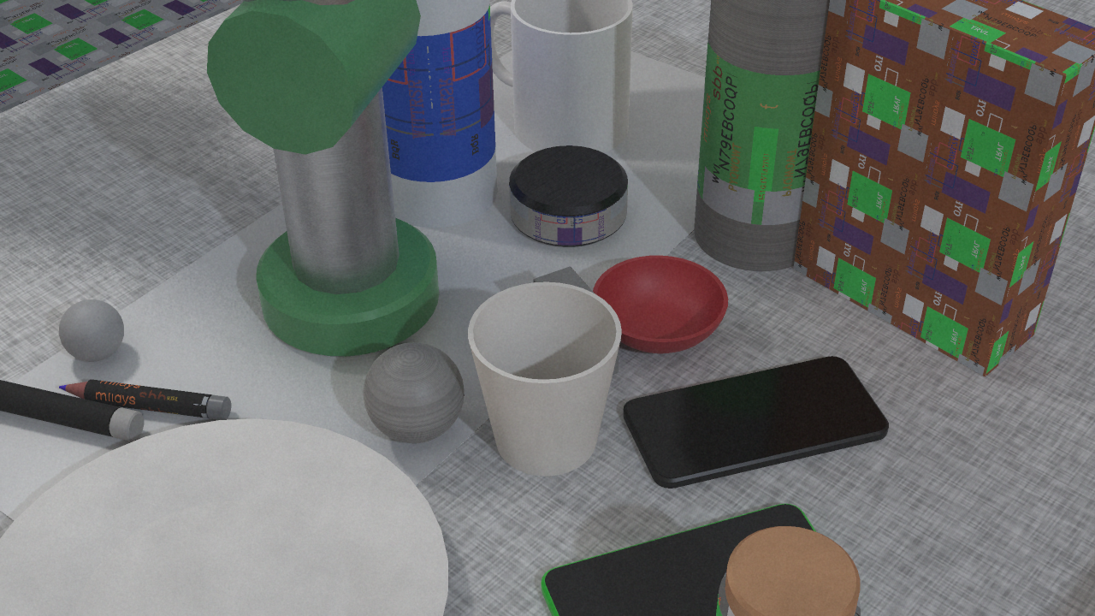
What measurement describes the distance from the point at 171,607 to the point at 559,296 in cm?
27.6

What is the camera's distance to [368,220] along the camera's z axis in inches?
33.28

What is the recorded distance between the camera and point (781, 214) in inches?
35.89

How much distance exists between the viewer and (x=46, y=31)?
2.638 meters

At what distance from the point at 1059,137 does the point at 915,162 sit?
0.091 m

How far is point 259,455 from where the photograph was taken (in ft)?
2.613

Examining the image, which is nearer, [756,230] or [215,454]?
[215,454]

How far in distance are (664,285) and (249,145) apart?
36.7 cm

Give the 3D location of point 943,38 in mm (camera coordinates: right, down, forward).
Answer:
(222, -151, 765)

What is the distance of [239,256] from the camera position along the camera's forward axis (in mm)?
961

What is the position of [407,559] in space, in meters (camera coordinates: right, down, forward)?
(-0.075, 0.135, 0.735)

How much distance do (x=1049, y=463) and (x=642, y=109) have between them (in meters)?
0.449

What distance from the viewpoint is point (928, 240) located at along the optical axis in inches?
33.13

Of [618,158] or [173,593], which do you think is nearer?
[173,593]

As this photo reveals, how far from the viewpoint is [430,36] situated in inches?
34.85

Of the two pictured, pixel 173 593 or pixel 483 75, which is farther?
pixel 483 75

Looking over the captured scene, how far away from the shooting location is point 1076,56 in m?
0.733
